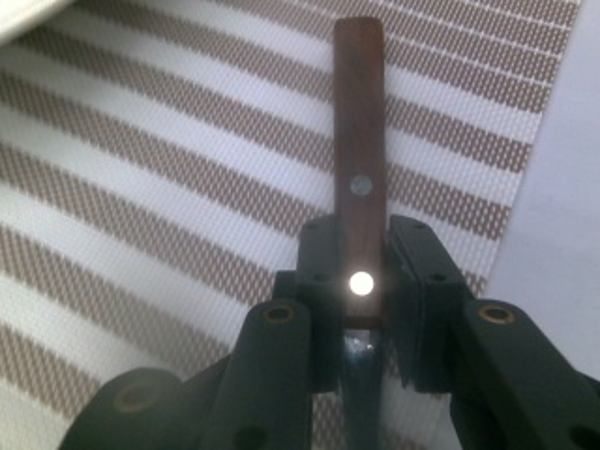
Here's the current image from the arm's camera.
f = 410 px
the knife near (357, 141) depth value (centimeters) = 10
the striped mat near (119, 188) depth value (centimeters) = 13
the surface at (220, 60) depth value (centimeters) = 14
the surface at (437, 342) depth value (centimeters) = 7
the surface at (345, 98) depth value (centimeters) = 10
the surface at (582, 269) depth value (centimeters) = 11
